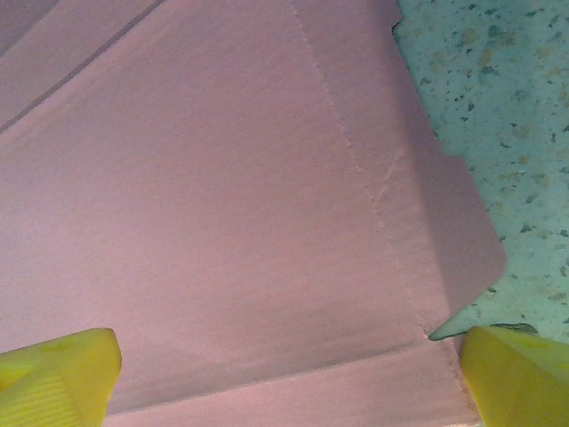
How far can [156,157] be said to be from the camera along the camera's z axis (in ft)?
0.414

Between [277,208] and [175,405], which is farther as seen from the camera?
[175,405]

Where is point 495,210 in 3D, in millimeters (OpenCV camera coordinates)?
(54, -2, 89)

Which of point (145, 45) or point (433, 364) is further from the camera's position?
point (145, 45)

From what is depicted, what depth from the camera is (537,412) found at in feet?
0.222

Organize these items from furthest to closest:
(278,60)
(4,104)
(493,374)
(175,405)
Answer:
1. (4,104)
2. (175,405)
3. (278,60)
4. (493,374)

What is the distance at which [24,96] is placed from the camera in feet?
0.490

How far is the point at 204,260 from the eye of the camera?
0.121 metres

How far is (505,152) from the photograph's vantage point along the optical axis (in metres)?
0.088

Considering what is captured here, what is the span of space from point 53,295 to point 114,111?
0.087 m

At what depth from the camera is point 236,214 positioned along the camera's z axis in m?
0.115

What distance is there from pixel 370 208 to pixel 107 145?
0.103 m

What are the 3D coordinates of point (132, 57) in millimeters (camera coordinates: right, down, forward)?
(-56, -58, 126)

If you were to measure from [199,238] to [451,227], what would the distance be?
80 millimetres

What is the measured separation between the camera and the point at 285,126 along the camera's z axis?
106 mm

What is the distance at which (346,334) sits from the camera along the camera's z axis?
0.104 meters

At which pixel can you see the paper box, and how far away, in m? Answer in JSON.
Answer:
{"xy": [222, 205], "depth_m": 0.117}

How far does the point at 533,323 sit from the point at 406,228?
39 millimetres
